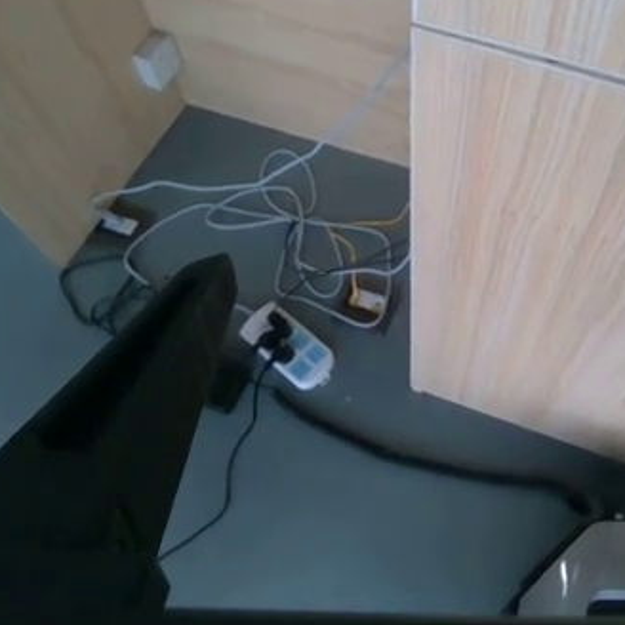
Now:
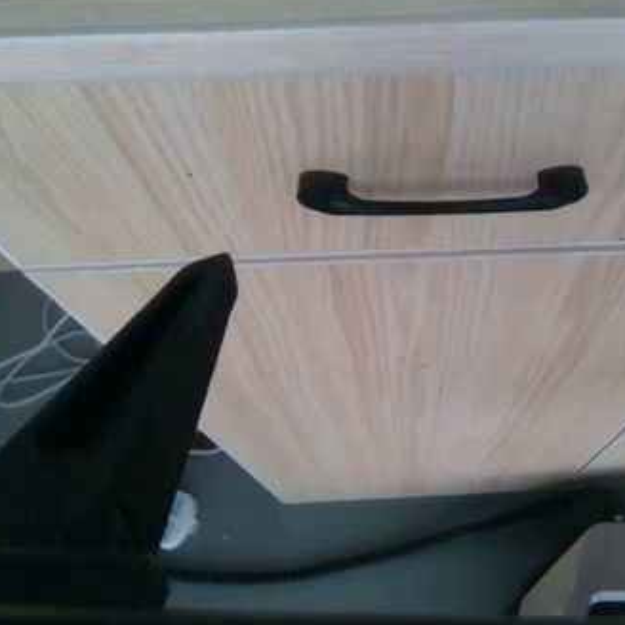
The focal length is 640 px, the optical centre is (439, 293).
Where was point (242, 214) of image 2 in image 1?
[616, 17]
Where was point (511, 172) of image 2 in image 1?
out of view
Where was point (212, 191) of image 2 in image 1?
out of view
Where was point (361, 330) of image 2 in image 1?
[620, 185]
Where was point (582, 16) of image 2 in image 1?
out of view
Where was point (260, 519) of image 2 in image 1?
[384, 394]
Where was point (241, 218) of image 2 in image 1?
[611, 20]
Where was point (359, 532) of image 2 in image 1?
[465, 440]
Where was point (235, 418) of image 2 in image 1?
[448, 256]
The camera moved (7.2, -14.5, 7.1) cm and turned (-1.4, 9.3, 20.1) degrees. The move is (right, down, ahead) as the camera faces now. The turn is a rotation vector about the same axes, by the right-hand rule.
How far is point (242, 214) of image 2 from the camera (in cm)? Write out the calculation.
In image 1: (616, 17)
Lens distortion: small
Without the rotation = (616, 17) rotated by (1.4, -9.3, -20.1) degrees = (405, -22)
Disparity in y = -22 - 214 = -236 px
Pixels from centre = -22 - 293 = -315 px
Depth = (focal length × move down - pixels from centre × move ahead) / disparity = (640 × (-14.5) - (-315) × 7.1) / (-236) = (-9280 - (-2236.5)) / (-236) = -7043.5 / (-236) = 29.8 cm
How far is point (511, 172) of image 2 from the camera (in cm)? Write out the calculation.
In image 1: out of view, so can't triangulate
Estimated depth ≈ 28.6 cm
